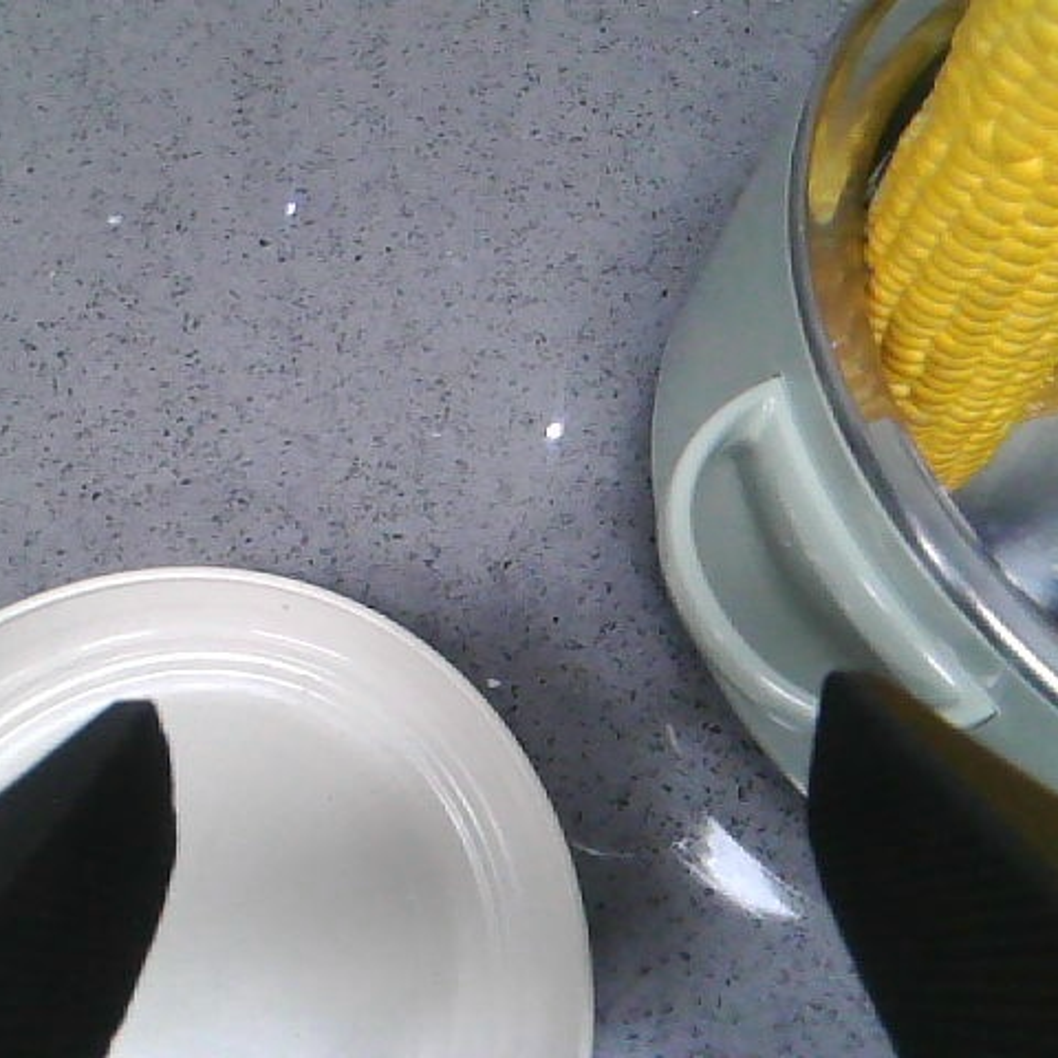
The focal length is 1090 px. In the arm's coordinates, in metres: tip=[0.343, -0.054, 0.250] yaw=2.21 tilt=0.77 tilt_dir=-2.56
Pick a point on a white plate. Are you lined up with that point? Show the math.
White plate: pixel (375, 898)
Where the gripper would land if lowered vertically: (434, 854)
Offset right in the picture ≈ -0.015 m
Offset up in the picture ≈ -0.010 m
Picture right, in the arm's axes = (cos(yaw), sin(yaw)) = (cos(2.21), sin(2.21)) = (-0.597, 0.803)
Picture up, in the arm's axes = (-sin(yaw), cos(yaw)) = (-0.803, -0.597)
Move = offset right * picture right + offset up * picture up = -0.015 * (-0.597, 0.803) + (-0.010) * (-0.803, -0.597) = (0.017, -0.006) m
New position = tip + move = (0.343, -0.054) + (0.017, -0.006) = (0.360, -0.060) m
Distance to move = sqrt(0.017^2 + (-0.006)^2) = 0.018 m
Lined up (within 0.02 m)? 0.018 < 0.02, so yes
